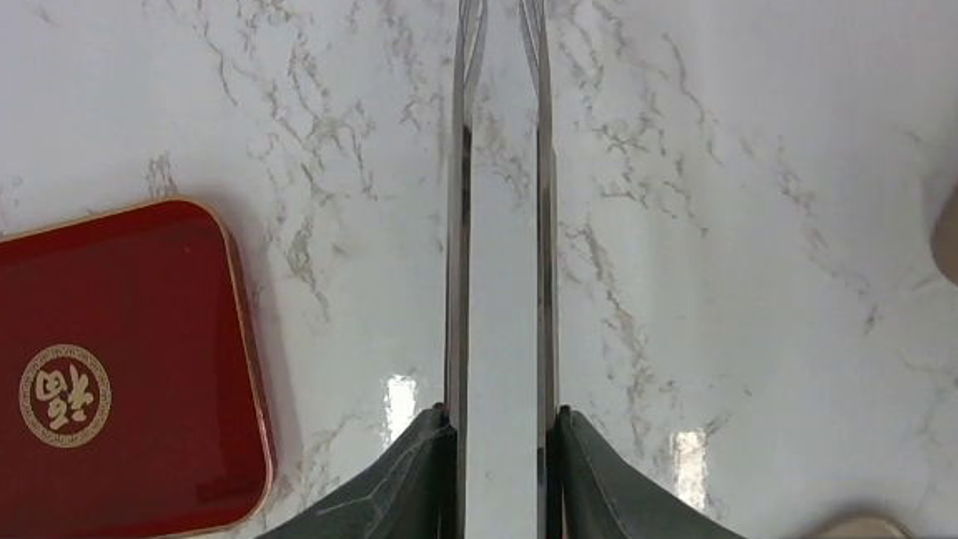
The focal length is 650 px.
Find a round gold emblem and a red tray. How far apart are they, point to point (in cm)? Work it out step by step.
Round gold emblem: at (67, 396), depth ≈ 34.7 cm
Red tray: at (125, 421), depth ≈ 34.3 cm
Gap across the image ≈ 3.7 cm
Depth gap = 34.7 - 34.3 = 0.4 cm
Straight-line distance = √(gap across the image² + depth gap²) = √(3.7² + 0.4²) = 3.7 cm
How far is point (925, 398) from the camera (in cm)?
29.2
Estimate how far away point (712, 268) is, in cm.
30.5
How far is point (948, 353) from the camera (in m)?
0.291
